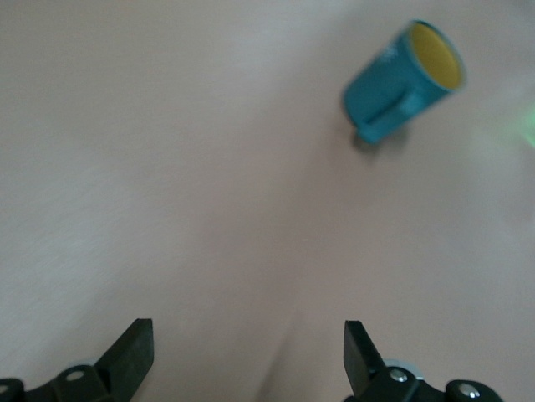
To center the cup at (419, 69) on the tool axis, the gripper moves 14 cm to the right and 17 cm up.
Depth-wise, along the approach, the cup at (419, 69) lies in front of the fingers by 14 cm.
